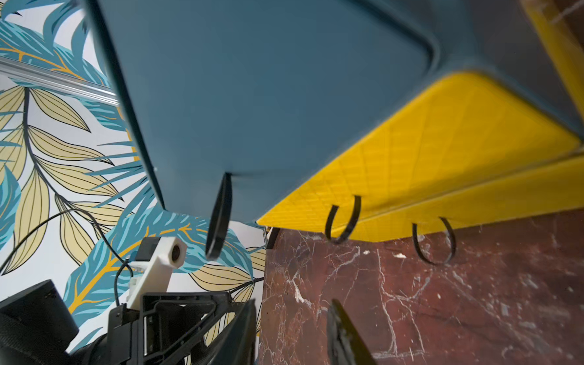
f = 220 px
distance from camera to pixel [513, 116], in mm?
65 millimeters.
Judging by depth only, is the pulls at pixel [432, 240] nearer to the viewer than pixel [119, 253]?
Yep.
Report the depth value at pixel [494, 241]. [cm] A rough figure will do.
16 centimeters.
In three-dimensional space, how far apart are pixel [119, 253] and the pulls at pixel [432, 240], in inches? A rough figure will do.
27 inches.
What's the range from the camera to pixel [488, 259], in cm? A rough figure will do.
16 centimeters.
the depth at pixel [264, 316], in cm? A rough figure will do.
57 centimeters.
